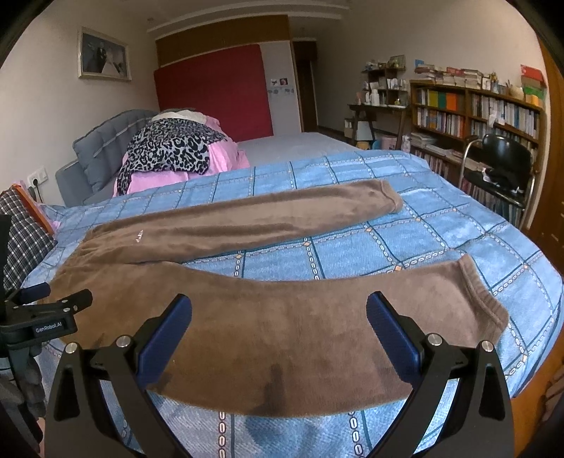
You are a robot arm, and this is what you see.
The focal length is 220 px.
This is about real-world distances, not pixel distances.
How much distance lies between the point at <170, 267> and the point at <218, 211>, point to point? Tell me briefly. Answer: Estimated: 225 mm.
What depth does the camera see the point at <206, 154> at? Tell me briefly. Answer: 1093 mm, roughly.
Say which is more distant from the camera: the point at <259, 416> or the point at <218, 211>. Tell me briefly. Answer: The point at <218, 211> is deeper.
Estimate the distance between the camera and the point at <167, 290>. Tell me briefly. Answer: About 323 mm from the camera.
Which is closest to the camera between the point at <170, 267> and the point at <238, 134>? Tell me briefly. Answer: It looks like the point at <170, 267> is nearer.
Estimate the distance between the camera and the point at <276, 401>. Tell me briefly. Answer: I'd estimate 169 mm.
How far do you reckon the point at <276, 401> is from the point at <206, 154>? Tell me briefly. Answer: 1170 mm
